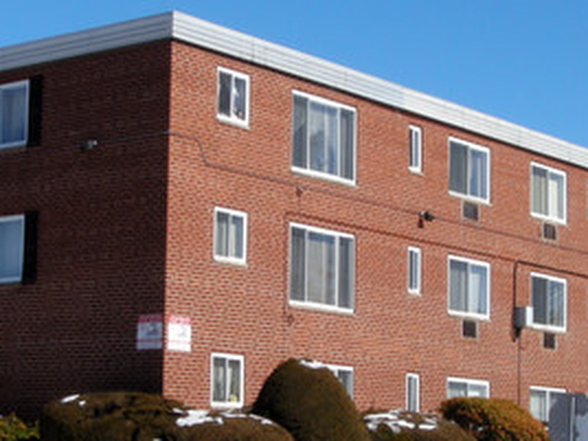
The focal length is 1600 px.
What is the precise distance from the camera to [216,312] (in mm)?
28142

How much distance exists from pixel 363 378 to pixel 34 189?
23.8ft

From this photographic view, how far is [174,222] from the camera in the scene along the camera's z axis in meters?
27.5

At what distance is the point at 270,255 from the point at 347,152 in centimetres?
323

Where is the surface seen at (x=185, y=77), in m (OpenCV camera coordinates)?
(-1.89, -2.48, 27.98)

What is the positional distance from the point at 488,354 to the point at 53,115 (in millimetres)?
11098

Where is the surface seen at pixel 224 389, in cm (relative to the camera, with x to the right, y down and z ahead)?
(-122, 299, 2830)

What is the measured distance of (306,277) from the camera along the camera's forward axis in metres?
30.2

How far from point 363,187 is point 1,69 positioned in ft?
24.1

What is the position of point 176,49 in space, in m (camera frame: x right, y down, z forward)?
(-2.03, -2.96, 27.82)

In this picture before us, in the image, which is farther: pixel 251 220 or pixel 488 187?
pixel 488 187

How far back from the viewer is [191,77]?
28147 millimetres

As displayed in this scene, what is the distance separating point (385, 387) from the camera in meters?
31.5

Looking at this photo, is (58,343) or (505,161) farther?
(505,161)

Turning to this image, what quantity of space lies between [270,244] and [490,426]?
17.4 ft

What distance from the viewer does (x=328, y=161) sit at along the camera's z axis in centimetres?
3103

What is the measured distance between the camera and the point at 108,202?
28464mm

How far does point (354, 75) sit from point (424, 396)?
6710mm

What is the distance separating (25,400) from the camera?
29053 mm

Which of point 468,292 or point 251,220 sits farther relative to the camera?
point 468,292

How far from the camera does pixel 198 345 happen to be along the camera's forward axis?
2777 cm
